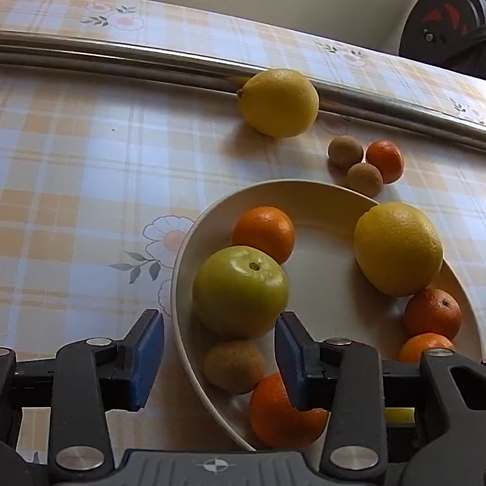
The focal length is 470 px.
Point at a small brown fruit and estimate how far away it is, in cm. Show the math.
Pixel: (361, 176)
Opposite edges: (347, 170), (382, 186)
Size in the image = √((382 − 347)² + (186 − 170)²) = 38 px
Physical size ≈ 3.0 cm
Depth = focal length × physical size / size in the image = 470 × 3.0 / 38 = 37.1 cm
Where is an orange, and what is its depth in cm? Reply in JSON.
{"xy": [279, 423], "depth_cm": 18.6}
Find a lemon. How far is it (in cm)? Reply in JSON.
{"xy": [396, 243], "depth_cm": 26.1}
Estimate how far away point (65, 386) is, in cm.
8.2
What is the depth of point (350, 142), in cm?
35.8
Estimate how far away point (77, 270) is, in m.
0.246
